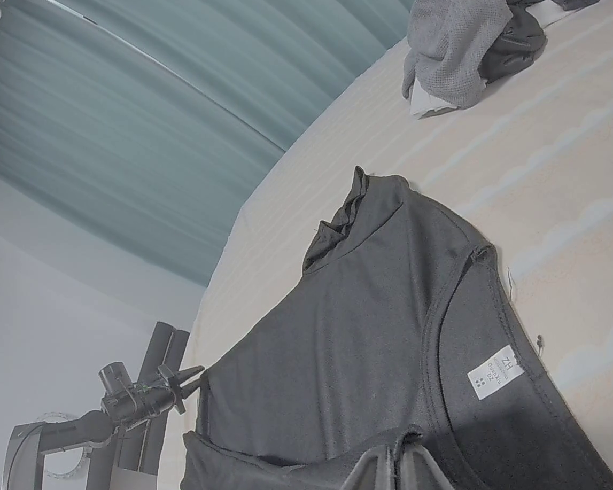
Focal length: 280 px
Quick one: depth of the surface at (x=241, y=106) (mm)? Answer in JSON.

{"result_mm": 1553}

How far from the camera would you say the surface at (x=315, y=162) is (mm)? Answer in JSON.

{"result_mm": 741}

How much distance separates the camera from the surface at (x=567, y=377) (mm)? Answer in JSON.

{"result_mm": 85}

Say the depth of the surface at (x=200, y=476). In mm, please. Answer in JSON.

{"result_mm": 359}

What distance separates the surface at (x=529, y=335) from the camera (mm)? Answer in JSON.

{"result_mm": 115}

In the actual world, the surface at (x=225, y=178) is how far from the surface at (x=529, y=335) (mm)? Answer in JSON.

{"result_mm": 1954}

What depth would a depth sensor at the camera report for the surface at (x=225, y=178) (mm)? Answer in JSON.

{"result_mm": 1888}

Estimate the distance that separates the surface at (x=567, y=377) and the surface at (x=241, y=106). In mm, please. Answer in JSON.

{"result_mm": 1765}

